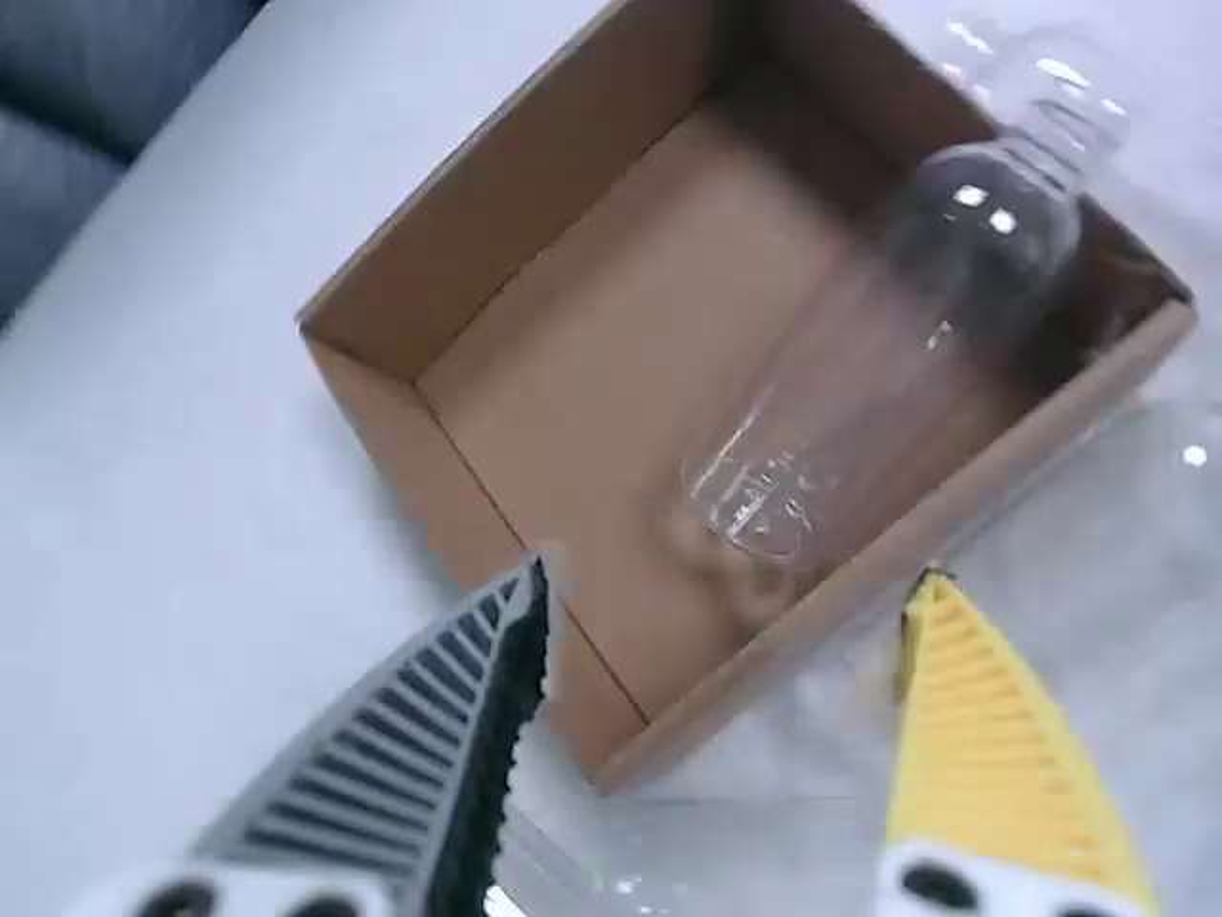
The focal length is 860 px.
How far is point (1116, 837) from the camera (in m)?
0.080
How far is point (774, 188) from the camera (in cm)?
25.6
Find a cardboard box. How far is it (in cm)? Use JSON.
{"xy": [531, 342], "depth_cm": 27.2}
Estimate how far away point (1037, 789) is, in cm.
8.6
